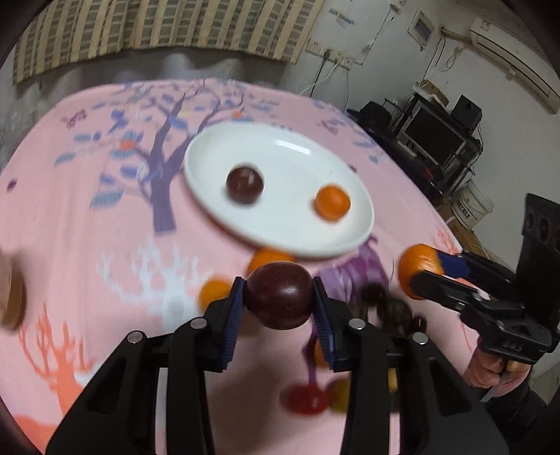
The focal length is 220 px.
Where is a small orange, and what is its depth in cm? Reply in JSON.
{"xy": [331, 203], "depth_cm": 24.8}
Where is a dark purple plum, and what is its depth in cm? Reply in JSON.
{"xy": [279, 296], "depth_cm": 10.0}
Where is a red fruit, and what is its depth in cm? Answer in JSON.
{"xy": [304, 399], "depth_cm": 11.7}
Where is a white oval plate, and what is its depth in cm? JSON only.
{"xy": [300, 158], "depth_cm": 34.6}
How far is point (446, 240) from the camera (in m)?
0.359
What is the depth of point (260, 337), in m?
0.162
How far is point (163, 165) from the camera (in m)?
0.240
